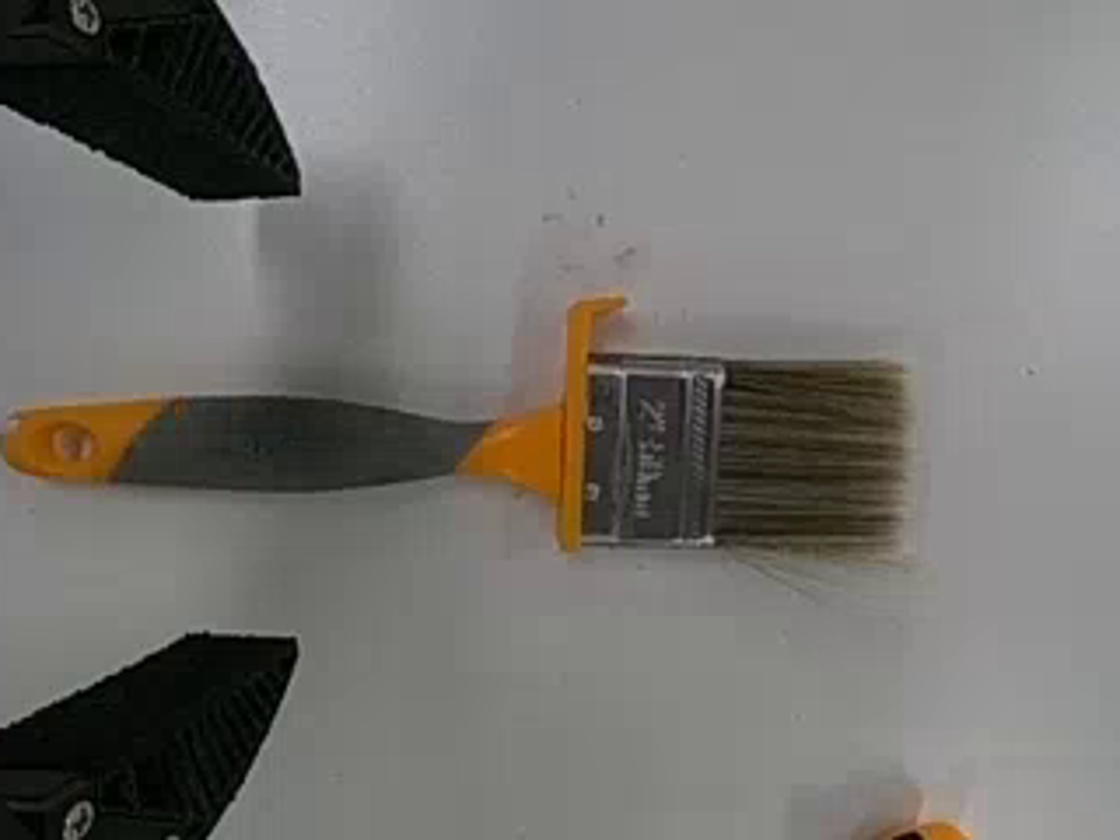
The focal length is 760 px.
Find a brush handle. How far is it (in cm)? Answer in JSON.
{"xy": [274, 446], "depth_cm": 18.7}
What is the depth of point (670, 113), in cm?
19.7
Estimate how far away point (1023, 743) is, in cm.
22.3
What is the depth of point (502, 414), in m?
0.202
